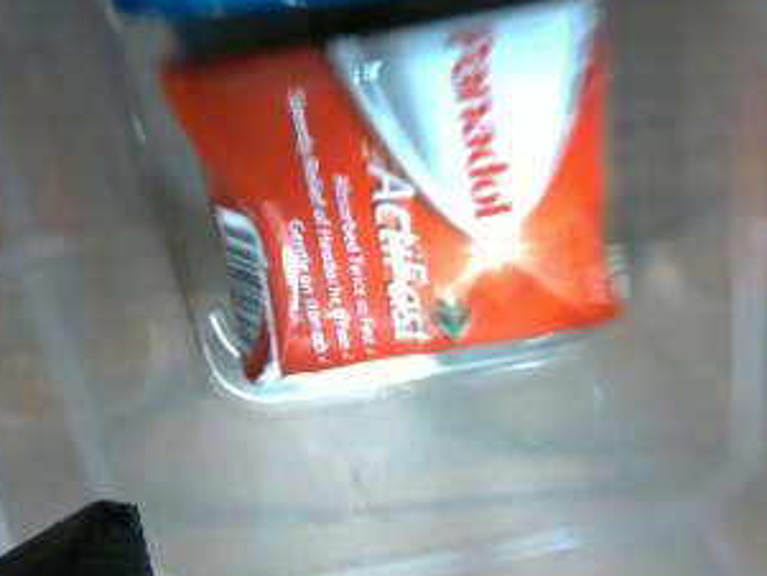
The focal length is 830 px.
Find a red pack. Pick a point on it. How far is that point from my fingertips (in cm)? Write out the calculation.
Where the fingertips would meet: pixel (470, 542), depth ≈ 9.5 cm
Red pack: pixel (401, 146), depth ≈ 16.1 cm
Forward = object depth − fingertip depth = 16.1 − 9.5 = 6.6 cm
Right of the fingertips ≈ -1.4 cm
Down from the fingertips ≈ -5.4 cm
Straight-line distance = √(forward² + right² + down²) = √(6.6² + (-1.4)² + (-5.4)²) = 8.6 cm
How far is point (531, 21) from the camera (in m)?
0.16
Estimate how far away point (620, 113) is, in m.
0.21
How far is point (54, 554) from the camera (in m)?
0.08
